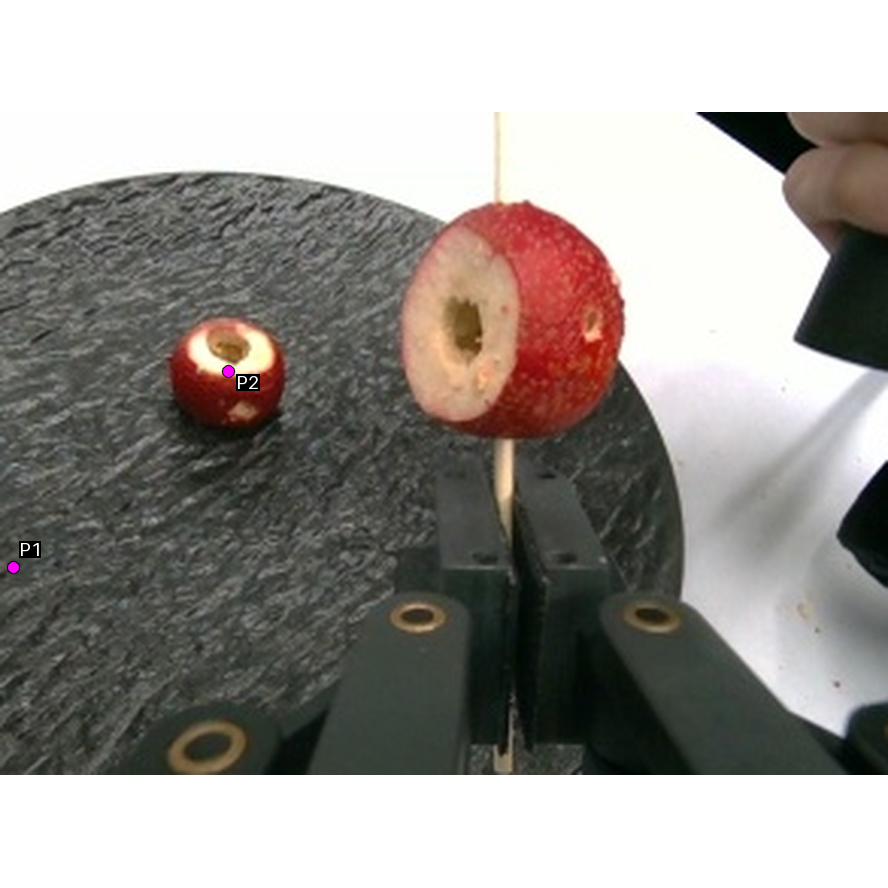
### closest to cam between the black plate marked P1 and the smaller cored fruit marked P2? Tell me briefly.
Pretty sure it's the black plate.

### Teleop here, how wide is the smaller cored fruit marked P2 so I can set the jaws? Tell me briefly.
Close to 3 cm.

